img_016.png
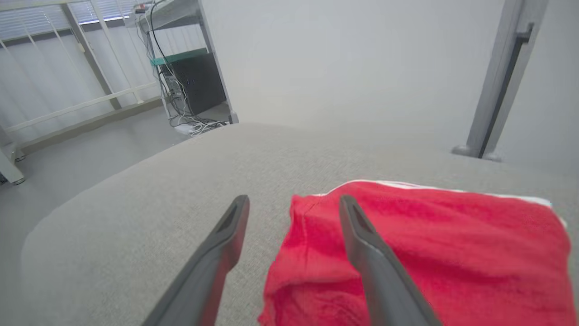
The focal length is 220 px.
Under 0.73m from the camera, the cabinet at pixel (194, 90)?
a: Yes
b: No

b: No

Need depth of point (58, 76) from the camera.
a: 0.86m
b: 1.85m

b: 1.85m

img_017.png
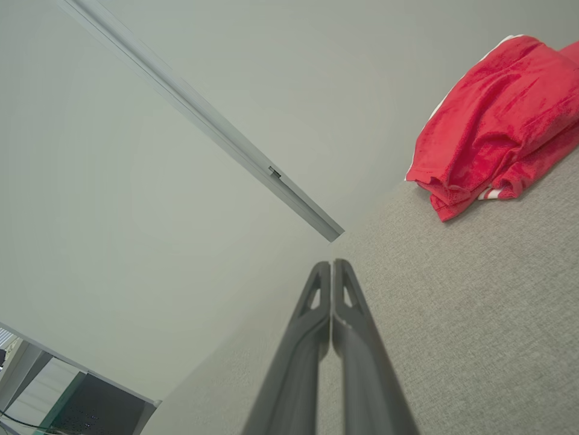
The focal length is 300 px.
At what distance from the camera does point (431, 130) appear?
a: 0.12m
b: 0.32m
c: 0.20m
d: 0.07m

b: 0.32m

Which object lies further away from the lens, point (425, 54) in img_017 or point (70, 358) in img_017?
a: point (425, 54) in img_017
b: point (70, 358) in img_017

b: point (70, 358) in img_017

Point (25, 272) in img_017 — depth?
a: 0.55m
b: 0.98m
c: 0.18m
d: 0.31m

b: 0.98m

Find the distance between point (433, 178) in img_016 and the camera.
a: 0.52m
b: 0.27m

b: 0.27m

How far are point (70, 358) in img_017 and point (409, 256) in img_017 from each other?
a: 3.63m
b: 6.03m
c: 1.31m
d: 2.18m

c: 1.31m

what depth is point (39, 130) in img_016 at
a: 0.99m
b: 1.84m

b: 1.84m

